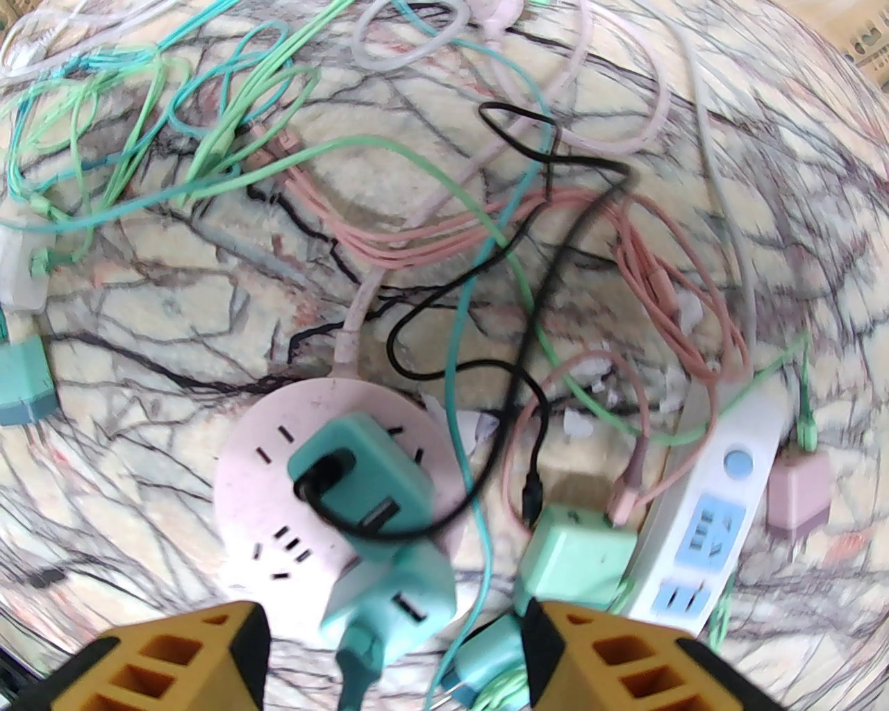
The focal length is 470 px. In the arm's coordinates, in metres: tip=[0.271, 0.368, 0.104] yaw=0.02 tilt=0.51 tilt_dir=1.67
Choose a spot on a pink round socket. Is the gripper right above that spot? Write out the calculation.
Pink round socket: at (257, 486)
Where the gripper would land: (415, 524)
Error right in the image ≈ -0.062 m
Error up in the image ≈ 0.003 m
Image right, in the arm's axes = (cos(yaw), sin(yaw)) = (cos(0.02), sin(0.02)) = (1.000, 0.020)
Image up, in the arm's axes = (-sin(yaw), cos(yaw)) = (-0.020, 1.000)
Move = error right × image right + error up × image up = -0.062 × (1.000, 0.020) + 0.003 × (-0.020, 1.000) = (-0.062, 0.002) m
New position = tip + move = (0.271, 0.368) + (-0.062, 0.002) = (0.209, 0.370) m
Distance to move = √((-0.062)² + 0.002²) = 0.062 m
Lined up (within 0.02 m)? 0.062 ≥ 0.02, so no
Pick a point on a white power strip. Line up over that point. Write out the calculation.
White power strip: at (722, 507)
Where the gripper would land: (415, 524)
Error right in the image ≈ 0.137 m
Error up in the image ≈ -0.015 m (measured in the arm's xy plane; from this camera angle, the point appears above the landing spot)
Image right, in the arm's axes = (cos(yaw), sin(yaw)) = (cos(0.02), sin(0.02)) = (1.000, 0.020)
Image up, in the arm's axes = (-sin(yaw), cos(yaw)) = (-0.020, 1.000)
Move = error right × image right + error up × image up = 0.137 × (1.000, 0.020) + (-0.015) × (-0.020, 1.000) = (0.137, -0.012) m
New position = tip + move = (0.271, 0.368) + (0.137, -0.012) = (0.408, 0.356) m
Distance to move = √(0.137² + (-0.012)²) = 0.138 m
Lined up to begin with (within 0.02 m)? 0.138 ≥ 0.02, so no
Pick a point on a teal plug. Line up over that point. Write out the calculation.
Teal plug: at (360, 465)
Where the gripper would land: (415, 524)
Error right in the image ≈ -0.017 m
Error up in the image ≈ 0.018 m
Image right, in the arm's axes = (cos(yaw), sin(yaw)) = (cos(0.02), sin(0.02)) = (1.000, 0.020)
Image up, in the arm's axes = (-sin(yaw), cos(yaw)) = (-0.020, 1.000)
Move = error right × image right + error up × image up = -0.017 × (1.000, 0.020) + 0.018 × (-0.020, 1.000) = (-0.017, 0.018) m
New position = tip + move = (0.271, 0.368) + (-0.017, 0.018) = (0.254, 0.386) m
Distance to move = √((-0.017)² + 0.018²) = 0.025 m
Lined up to begin with (within 0.02 m)? 0.025 ≥ 0.02, so no
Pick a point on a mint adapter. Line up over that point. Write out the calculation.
Mint adapter: at (576, 562)
Where the gripper would land: (415, 524)
Error right in the image ≈ 0.063 m
Error up in the image ≈ -0.028 m
Image right, in the arm's axes = (cos(yaw), sin(yaw)) = (cos(0.02), sin(0.02)) = (1.000, 0.020)
Image up, in the arm's axes = (-sin(yaw), cos(yaw)) = (-0.020, 1.000)
Move = error right × image right + error up × image up = 0.063 × (1.000, 0.020) + (-0.028) × (-0.020, 1.000) = (0.064, -0.027) m
New position = tip + move = (0.271, 0.368) + (0.064, -0.027) = (0.335, 0.341) m
Distance to move = √(0.064² + (-0.027)²) = 0.069 m
Lined up to begin with (within 0.02 m)? 0.069 ≥ 0.02, so no
